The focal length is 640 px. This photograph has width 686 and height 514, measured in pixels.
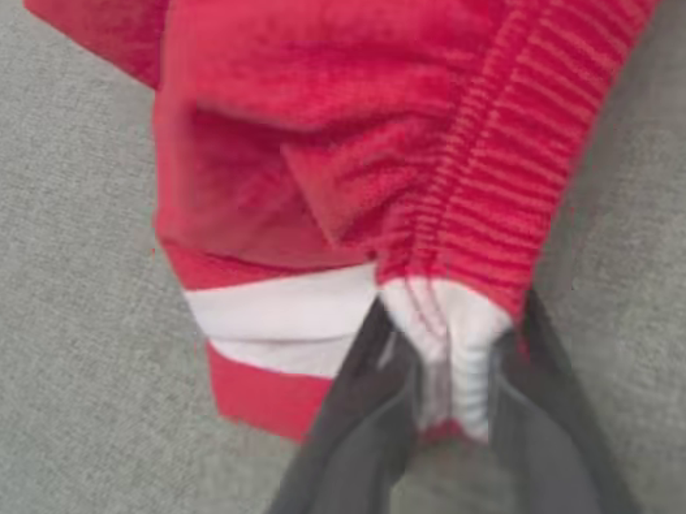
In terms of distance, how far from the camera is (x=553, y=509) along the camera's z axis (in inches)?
2.38

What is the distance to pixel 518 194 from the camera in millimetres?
86

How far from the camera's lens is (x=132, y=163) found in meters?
0.176

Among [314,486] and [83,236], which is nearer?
[314,486]

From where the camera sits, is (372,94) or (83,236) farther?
(83,236)

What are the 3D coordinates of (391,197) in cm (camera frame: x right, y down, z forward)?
(0.7, -0.8, 8.9)

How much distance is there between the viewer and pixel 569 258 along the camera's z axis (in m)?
0.100

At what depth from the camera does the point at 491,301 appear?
0.086 metres

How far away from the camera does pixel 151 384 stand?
14.4cm

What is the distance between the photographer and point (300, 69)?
8.7 centimetres

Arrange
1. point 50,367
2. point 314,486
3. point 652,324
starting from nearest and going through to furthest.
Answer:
point 314,486, point 652,324, point 50,367

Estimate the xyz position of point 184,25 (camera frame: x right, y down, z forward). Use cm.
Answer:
(-2.2, -3.3, 9.3)

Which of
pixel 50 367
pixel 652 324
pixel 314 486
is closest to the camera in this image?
pixel 314 486

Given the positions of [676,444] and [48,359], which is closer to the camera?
[676,444]

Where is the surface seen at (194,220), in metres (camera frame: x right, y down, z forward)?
(-0.024, -0.006, 0.108)

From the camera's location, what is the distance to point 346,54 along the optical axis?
85mm

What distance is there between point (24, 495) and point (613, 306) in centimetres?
13.4

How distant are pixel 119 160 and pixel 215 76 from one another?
9.9 centimetres

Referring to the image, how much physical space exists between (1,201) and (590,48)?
18.0 centimetres

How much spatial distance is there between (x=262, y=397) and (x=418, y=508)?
0.035 metres

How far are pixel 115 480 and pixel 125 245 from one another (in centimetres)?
5.4

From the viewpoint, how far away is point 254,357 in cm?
11.9
